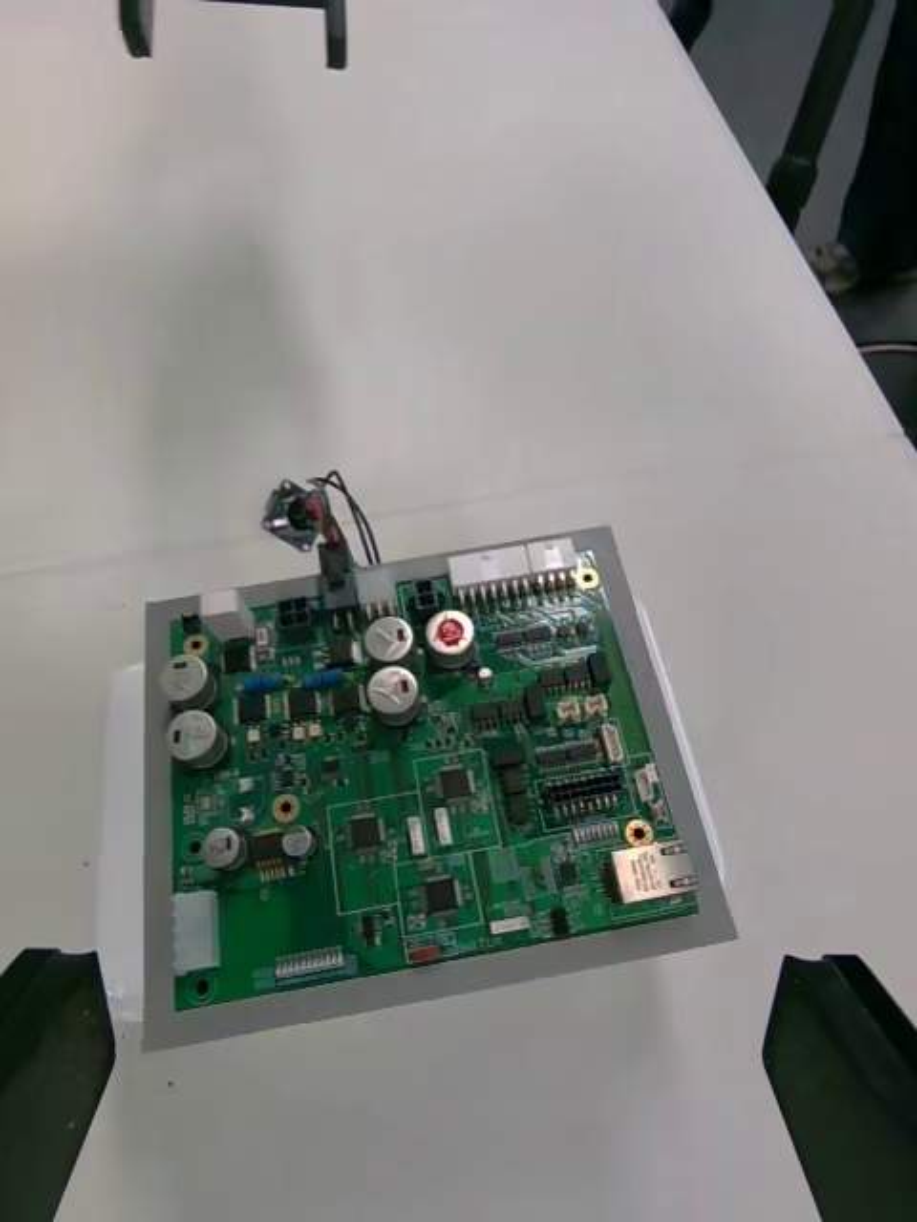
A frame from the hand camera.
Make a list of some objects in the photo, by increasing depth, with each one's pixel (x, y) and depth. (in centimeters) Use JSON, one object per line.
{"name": "gray rectangular plate", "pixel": [713, 925], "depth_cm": 24.6}
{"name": "green circuit board", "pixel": [522, 800], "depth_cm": 26.0}
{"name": "black cable connector", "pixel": [335, 560], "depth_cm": 29.1}

